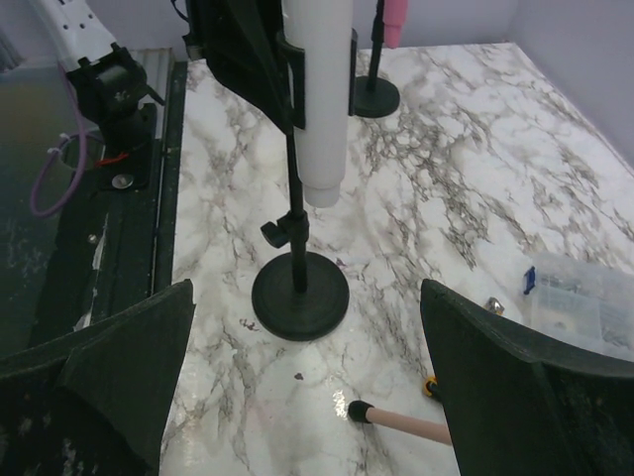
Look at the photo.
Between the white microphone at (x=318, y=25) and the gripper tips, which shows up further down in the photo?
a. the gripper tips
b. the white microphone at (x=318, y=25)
a
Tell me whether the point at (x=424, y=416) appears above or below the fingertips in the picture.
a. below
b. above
a
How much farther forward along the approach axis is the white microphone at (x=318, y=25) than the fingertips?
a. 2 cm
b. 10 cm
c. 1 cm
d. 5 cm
b
